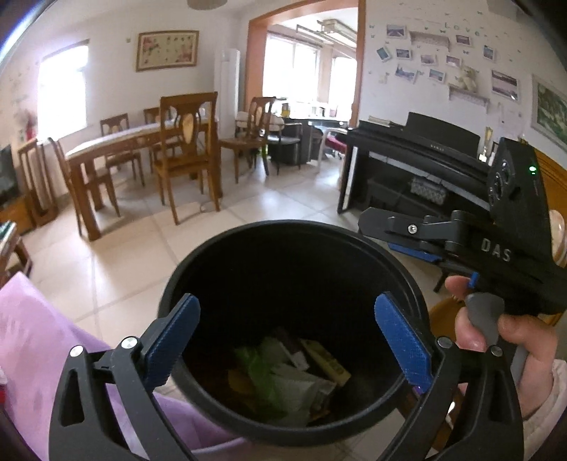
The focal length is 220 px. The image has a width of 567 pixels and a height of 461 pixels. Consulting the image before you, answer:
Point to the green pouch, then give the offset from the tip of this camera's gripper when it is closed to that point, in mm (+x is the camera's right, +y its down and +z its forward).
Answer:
[262, 372], offset (-33, 176, 161)

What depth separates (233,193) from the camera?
2.02 m

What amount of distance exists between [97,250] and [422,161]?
7.574 feet

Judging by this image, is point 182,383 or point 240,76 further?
point 240,76

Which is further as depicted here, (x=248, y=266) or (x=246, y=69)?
(x=246, y=69)

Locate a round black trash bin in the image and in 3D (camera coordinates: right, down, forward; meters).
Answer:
[248,248], at (-0.045, 0.015, 0.277)

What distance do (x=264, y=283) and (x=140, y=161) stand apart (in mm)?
2590

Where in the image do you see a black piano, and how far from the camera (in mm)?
[425,156], 1051 mm

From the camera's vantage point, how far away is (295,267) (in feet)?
0.99

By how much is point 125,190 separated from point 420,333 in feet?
9.32

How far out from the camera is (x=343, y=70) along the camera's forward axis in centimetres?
317.7

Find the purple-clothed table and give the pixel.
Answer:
[32,340]

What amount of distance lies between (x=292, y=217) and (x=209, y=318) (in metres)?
1.48

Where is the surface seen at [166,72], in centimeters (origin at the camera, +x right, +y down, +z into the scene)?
(-161.4, -225.2, 201.8)

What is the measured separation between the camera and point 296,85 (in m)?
3.23

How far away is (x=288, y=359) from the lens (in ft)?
1.05

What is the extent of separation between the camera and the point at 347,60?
3.04 meters

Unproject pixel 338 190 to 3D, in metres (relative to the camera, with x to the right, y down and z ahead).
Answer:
(0.577, -0.488, 2.210)

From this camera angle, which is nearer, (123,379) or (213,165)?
(123,379)

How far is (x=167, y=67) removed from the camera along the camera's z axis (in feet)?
6.52

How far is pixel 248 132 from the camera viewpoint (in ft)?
7.78
